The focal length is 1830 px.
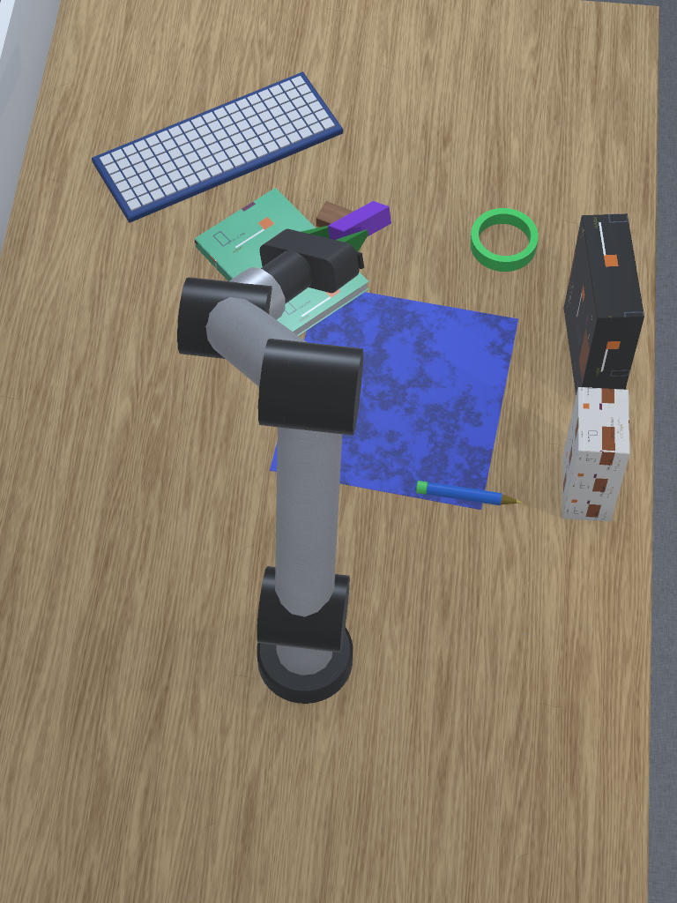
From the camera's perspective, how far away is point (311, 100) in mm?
2784

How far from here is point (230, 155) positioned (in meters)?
2.730

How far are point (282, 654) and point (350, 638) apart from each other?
99mm

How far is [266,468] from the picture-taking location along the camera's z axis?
247.9 cm

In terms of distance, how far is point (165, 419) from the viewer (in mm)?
2518

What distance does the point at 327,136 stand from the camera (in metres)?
2.758

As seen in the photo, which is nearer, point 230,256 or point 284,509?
point 284,509

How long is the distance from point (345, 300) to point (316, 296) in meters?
0.042

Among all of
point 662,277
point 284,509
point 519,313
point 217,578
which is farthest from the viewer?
point 662,277

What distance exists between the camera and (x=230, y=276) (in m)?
2.616

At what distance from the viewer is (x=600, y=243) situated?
240.3 centimetres

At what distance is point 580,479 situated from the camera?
2.347m

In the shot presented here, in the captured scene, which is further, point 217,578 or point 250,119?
point 250,119

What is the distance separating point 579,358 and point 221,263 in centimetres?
53.4

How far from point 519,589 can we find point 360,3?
105.1 centimetres

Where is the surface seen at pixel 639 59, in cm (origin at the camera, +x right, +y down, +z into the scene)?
(47.0, -61.1, 285.2)

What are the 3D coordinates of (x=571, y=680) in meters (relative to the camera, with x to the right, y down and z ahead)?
(0.297, 0.291, 2.325)
